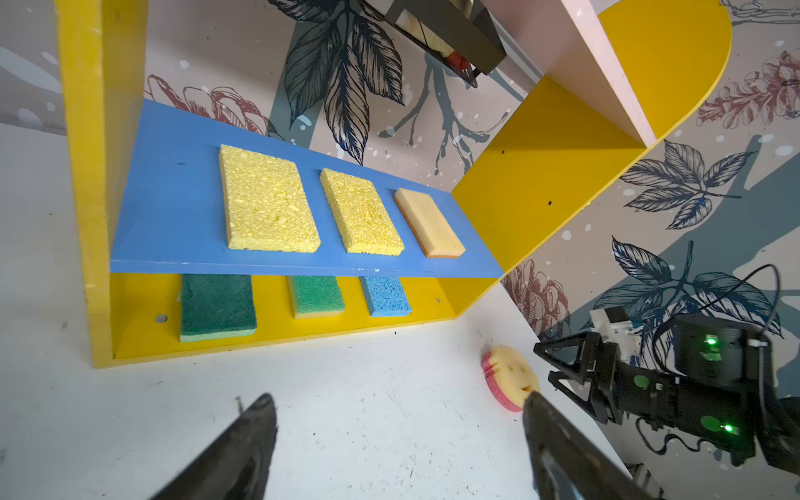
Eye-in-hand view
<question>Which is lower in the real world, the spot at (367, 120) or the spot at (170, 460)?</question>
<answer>The spot at (170, 460)</answer>
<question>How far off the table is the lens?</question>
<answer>~0.344 m</answer>
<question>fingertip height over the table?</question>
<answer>~0.260 m</answer>
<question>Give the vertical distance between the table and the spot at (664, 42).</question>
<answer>~0.486 m</answer>
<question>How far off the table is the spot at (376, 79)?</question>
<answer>~0.222 m</answer>
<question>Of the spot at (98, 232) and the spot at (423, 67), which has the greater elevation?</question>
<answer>The spot at (423, 67)</answer>
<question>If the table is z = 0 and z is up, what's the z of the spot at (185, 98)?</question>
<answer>~0.072 m</answer>
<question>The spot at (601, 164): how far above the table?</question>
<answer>~0.351 m</answer>
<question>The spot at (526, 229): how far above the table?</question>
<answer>~0.219 m</answer>
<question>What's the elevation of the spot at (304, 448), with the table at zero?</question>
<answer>~0.000 m</answer>
